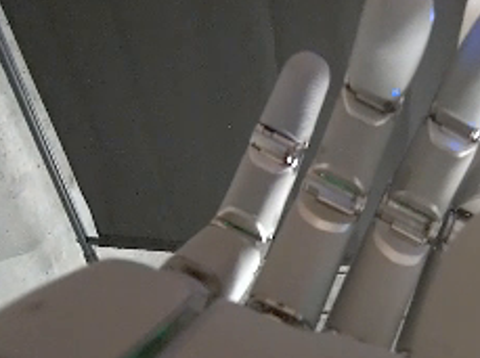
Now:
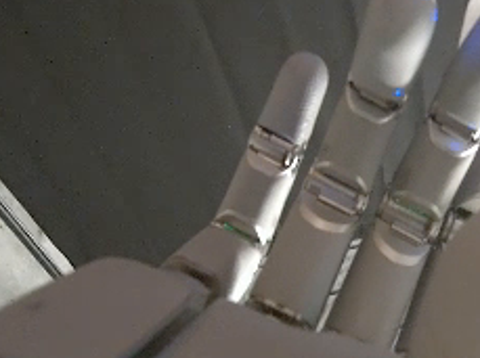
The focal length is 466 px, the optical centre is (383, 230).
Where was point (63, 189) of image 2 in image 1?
[106, 147]
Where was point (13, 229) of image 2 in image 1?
[49, 170]
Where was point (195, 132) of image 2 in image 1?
[240, 128]
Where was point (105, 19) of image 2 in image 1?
[186, 8]
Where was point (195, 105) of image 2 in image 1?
[246, 104]
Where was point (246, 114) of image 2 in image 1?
hidden
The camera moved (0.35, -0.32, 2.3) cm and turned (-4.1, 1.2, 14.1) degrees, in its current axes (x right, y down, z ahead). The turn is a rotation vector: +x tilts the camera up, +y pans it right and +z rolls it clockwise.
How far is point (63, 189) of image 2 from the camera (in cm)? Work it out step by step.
Same point in image 1: (106, 147)
Lens distortion: small, but non-square pixels can throw off triangulation
Depth ≈ 74.4 cm
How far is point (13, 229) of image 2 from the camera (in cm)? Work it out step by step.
Same point in image 1: (49, 170)
Lens distortion: small, but non-square pixels can throw off triangulation
Depth ≈ 76.7 cm
